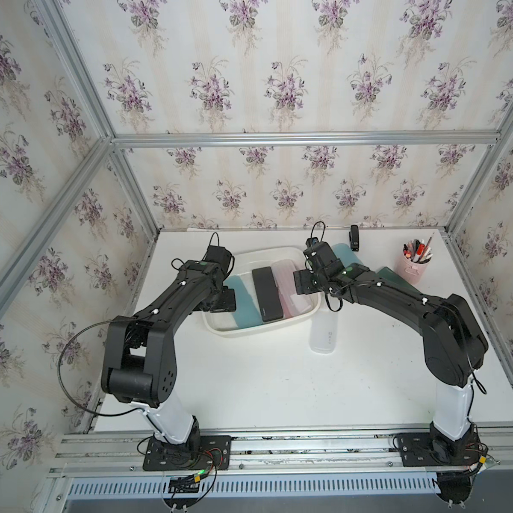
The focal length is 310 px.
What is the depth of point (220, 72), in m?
0.847
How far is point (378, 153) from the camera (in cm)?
104.3
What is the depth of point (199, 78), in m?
0.857
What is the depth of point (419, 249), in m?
1.008
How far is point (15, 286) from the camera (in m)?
0.602
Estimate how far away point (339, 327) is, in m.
0.964
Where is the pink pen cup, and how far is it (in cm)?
(416, 255), 101.1 cm
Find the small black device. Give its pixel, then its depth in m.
(354, 235), 1.184 m
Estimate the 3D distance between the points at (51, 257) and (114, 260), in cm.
24.8
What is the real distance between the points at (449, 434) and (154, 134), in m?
1.097
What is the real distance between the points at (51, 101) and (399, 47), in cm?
87.4
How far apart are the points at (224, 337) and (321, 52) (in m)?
0.829
